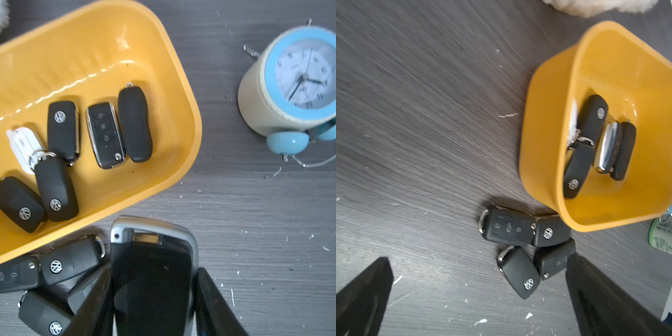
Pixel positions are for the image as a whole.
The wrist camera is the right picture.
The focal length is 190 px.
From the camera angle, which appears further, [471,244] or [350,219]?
[471,244]

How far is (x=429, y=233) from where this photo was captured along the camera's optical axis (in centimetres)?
16.3

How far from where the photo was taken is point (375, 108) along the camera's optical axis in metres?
0.126

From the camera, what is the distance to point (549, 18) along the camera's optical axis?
0.210 metres

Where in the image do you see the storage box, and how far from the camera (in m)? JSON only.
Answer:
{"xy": [543, 130], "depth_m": 0.168}

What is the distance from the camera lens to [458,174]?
17.2 centimetres

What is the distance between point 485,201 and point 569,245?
0.135 meters

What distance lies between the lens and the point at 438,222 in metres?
0.167

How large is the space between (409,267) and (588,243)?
26.2 cm

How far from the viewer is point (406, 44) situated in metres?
0.132

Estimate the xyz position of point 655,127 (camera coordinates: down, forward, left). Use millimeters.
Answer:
(-56, 302, -212)

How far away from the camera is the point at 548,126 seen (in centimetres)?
16.2

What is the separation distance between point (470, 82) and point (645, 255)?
19.54 inches

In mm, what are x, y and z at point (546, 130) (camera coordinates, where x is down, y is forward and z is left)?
(-29, 163, -34)

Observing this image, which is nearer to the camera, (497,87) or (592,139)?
(497,87)

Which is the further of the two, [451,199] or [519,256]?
[519,256]

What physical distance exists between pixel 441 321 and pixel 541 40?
29.0cm

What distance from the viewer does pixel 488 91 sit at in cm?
17.9
